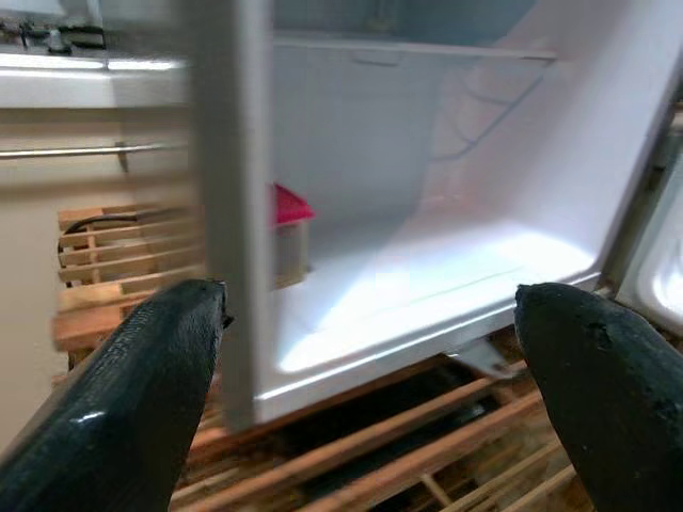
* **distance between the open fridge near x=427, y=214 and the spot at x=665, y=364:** 422 mm
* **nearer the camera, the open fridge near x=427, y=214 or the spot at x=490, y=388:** the spot at x=490, y=388
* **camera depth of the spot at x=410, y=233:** 435 mm
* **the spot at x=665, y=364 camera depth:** 63 mm
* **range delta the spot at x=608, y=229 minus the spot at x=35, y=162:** -112 mm
